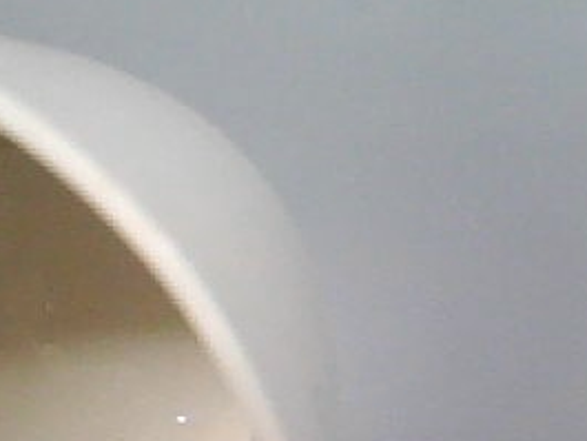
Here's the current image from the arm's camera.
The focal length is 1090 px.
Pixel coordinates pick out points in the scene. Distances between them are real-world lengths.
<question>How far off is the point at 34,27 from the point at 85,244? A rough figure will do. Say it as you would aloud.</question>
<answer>One thousand four hundred eighty-two millimetres.</answer>
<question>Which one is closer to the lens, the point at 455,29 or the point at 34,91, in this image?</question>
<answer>The point at 34,91.</answer>
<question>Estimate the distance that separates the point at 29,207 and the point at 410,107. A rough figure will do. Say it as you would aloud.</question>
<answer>One thousand three hundred twenty-one millimetres.</answer>
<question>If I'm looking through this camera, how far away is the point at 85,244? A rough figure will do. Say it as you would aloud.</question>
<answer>One hundred sixty-five millimetres.</answer>
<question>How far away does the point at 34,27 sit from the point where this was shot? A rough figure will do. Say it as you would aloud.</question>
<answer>One thousand five hundred eighty-two millimetres.</answer>
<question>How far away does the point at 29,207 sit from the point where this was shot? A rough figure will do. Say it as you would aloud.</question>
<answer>One hundred sixty-four millimetres.</answer>
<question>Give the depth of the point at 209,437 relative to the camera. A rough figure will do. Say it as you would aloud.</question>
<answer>One hundred sixty-five millimetres.</answer>
